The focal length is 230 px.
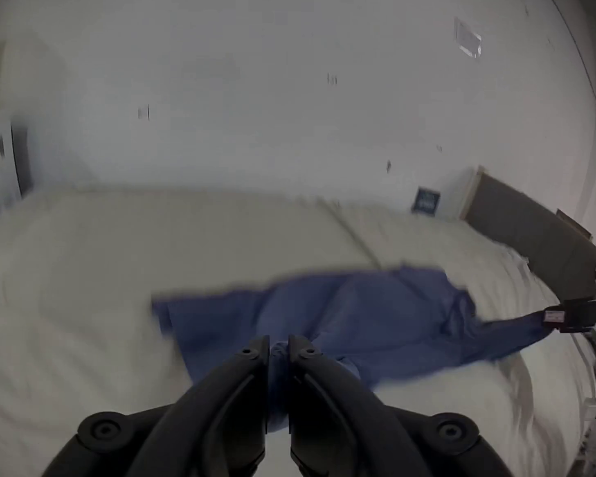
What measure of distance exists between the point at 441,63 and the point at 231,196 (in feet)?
3.479

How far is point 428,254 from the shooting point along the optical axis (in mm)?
603

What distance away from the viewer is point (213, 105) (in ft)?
2.178

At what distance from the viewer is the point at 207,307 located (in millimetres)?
283

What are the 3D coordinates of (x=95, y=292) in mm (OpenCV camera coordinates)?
(-301, 84, 256)

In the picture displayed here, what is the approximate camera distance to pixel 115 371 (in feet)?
0.584

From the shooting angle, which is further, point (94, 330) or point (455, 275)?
point (455, 275)

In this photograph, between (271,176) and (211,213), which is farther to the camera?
(271,176)

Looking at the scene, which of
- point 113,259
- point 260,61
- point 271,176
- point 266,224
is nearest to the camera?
point 113,259

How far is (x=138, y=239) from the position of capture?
39.5 centimetres

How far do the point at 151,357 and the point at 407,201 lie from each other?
112.7 centimetres

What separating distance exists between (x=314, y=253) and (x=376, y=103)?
67.1cm

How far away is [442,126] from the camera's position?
87.1cm

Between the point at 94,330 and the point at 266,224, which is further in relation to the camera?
the point at 266,224

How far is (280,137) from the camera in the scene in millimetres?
773

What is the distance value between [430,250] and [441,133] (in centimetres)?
64.3

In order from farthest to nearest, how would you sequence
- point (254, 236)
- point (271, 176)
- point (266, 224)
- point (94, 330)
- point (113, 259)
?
1. point (271, 176)
2. point (266, 224)
3. point (254, 236)
4. point (113, 259)
5. point (94, 330)

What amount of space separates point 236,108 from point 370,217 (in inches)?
22.77

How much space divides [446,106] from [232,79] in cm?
92.1

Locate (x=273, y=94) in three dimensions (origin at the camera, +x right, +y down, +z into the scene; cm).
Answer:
(-7.4, -48.7, 69.0)

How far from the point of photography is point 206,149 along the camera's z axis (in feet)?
2.416

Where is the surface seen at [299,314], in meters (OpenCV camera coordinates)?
(0.003, 0.103, 0.306)

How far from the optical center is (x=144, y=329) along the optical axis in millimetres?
240
